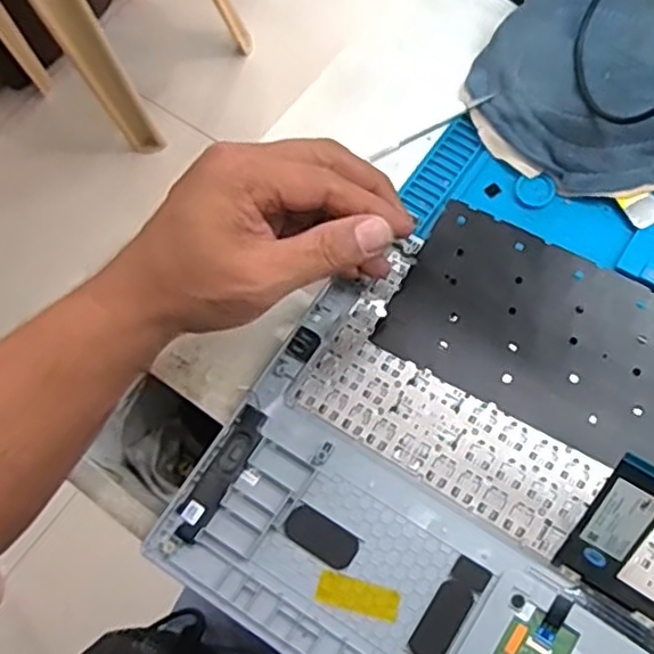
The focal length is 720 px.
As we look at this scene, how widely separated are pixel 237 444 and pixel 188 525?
1.89 inches

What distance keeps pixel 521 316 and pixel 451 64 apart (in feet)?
0.645

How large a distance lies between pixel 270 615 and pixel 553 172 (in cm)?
29.8

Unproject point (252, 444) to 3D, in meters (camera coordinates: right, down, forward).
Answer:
(-0.037, 0.064, 0.400)

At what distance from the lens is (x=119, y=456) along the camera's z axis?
50.0 cm

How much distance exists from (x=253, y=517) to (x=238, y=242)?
0.483ft

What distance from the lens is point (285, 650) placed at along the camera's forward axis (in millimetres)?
369

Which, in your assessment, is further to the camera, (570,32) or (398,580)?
(570,32)

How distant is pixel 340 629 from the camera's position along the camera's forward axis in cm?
36.3

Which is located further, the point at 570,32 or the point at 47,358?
the point at 570,32

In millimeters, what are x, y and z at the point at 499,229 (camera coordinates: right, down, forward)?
(103, -57, 412)

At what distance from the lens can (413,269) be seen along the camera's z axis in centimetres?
42.1

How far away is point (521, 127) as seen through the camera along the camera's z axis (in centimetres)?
43.5

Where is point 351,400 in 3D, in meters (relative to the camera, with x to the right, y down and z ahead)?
(0.016, 0.041, 0.401)

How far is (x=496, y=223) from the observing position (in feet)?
1.354

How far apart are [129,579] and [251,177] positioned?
1.071 metres

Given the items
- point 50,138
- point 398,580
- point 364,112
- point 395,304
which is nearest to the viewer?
point 398,580

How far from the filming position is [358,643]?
0.359 metres

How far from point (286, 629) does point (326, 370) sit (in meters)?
0.137

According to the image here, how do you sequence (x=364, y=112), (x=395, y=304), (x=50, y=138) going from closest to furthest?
(x=395, y=304) → (x=364, y=112) → (x=50, y=138)

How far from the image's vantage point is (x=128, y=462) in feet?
1.649

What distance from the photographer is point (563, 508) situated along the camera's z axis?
36.0 cm

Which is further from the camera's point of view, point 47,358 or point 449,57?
point 449,57
